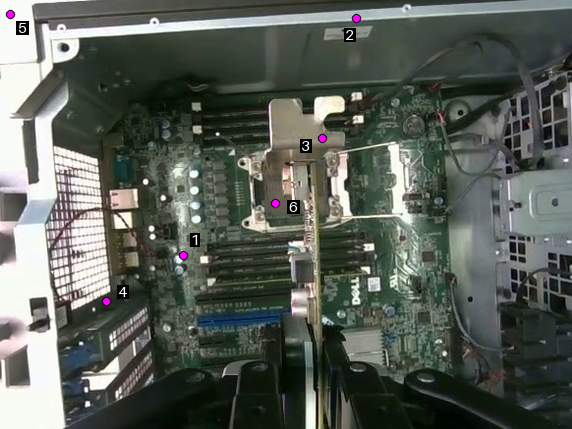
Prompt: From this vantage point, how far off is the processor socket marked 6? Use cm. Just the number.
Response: 35.8

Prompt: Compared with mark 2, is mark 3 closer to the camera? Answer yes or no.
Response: Yes

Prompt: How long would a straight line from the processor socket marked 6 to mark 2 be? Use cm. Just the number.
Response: 18.0

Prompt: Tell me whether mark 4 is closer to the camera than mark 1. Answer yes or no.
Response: Yes

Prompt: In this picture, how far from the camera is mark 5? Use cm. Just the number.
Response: 36.9

